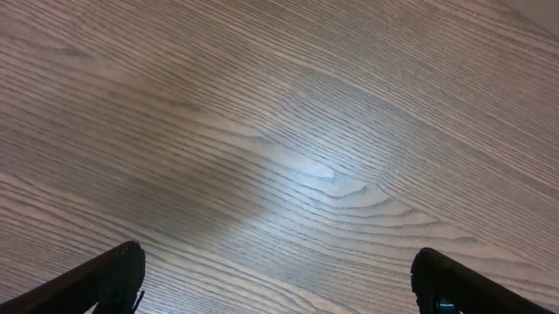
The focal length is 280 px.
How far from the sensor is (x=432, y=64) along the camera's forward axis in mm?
306

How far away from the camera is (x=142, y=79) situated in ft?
0.85

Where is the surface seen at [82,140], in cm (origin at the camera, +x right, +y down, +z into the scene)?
(-17.6, -1.5, 25.0)

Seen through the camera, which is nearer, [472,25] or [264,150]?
[264,150]

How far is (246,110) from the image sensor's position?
0.899 ft

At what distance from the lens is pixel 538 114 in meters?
0.33

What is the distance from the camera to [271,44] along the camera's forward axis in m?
0.28

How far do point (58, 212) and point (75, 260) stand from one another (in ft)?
0.15

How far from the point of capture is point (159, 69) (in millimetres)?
260

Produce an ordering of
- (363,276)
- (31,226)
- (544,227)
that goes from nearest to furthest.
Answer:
(31,226) < (363,276) < (544,227)

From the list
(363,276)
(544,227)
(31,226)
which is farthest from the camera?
(544,227)

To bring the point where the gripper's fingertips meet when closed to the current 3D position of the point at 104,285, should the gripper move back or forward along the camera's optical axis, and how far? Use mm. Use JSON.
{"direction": "back", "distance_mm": 21}

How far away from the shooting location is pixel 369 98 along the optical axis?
0.29 metres

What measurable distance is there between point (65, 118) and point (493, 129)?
43.8 centimetres

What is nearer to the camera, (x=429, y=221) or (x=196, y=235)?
(x=196, y=235)

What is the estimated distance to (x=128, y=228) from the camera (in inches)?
10.11

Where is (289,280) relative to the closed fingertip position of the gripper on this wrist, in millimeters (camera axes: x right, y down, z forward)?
(10, 89, 187)

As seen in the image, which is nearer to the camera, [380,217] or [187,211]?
[187,211]

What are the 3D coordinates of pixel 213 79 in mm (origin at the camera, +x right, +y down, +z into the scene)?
(-64, -74, 269)

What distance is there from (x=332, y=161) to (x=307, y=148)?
29 millimetres

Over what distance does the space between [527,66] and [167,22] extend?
397 millimetres

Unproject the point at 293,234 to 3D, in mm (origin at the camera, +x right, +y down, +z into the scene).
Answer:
(13, 76, 283)

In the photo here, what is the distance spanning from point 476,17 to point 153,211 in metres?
0.40

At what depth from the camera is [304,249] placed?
28.5 cm

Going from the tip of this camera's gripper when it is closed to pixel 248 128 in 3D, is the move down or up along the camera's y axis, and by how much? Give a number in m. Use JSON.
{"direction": "up", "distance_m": 0.062}

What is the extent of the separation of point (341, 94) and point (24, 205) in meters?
0.31

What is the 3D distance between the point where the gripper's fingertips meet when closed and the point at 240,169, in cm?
18.3
